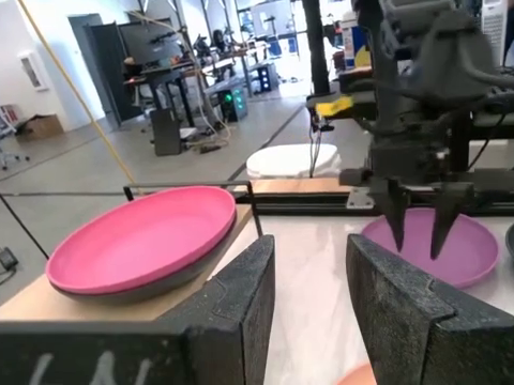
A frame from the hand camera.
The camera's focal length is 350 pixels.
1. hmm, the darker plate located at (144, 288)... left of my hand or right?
left
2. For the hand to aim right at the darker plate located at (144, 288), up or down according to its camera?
down
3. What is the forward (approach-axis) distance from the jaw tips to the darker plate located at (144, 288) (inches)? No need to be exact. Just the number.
6
